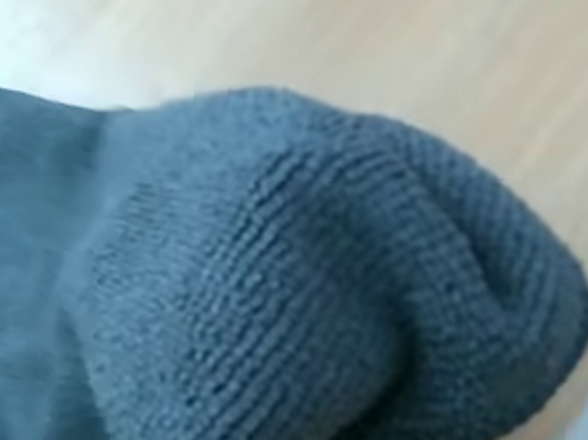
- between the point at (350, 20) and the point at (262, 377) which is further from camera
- The point at (350, 20).
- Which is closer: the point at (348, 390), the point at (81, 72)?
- The point at (348, 390).
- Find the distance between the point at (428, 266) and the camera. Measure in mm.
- ~101 millimeters.
